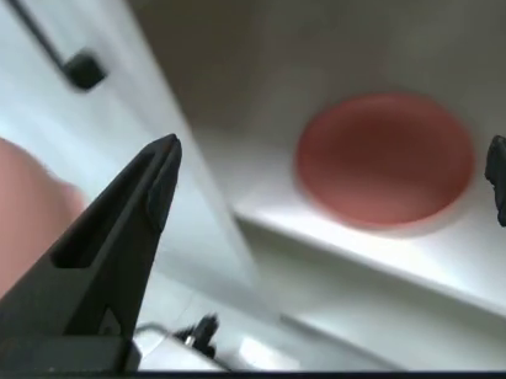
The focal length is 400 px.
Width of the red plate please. Somewhere near 15.4 centimetres.
